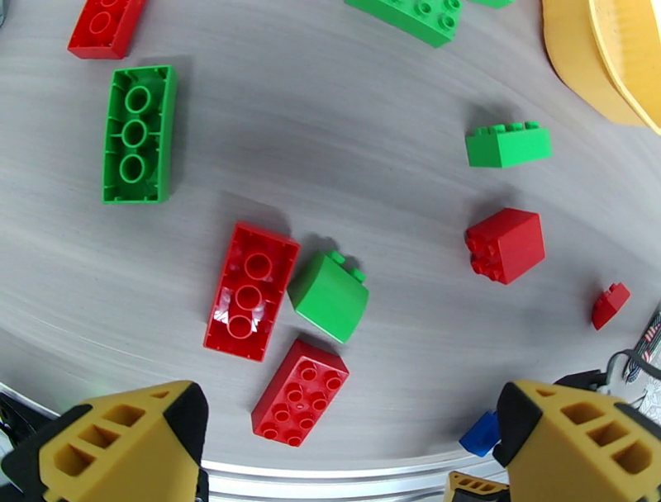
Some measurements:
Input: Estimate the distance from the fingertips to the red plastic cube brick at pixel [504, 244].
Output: Approx. 142 millimeters.
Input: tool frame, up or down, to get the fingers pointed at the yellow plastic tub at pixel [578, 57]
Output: Up.
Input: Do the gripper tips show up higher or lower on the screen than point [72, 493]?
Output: Higher.
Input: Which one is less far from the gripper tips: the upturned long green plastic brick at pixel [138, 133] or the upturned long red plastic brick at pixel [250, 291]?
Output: The upturned long red plastic brick.
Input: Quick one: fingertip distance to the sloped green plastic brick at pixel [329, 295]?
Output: Approx. 77 millimeters.
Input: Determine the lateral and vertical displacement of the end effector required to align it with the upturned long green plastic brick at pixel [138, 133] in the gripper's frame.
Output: 98 millimeters to the left; 68 millimeters up.
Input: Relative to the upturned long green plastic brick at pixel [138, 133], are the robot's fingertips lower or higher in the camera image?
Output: Lower.
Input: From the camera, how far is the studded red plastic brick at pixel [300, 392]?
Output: Approx. 175 millimeters.
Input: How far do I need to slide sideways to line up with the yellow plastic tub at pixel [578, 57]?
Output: 164 millimeters to the right.
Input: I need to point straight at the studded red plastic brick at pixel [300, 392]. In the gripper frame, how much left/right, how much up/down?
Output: 24 millimeters to the left; 68 millimeters down.
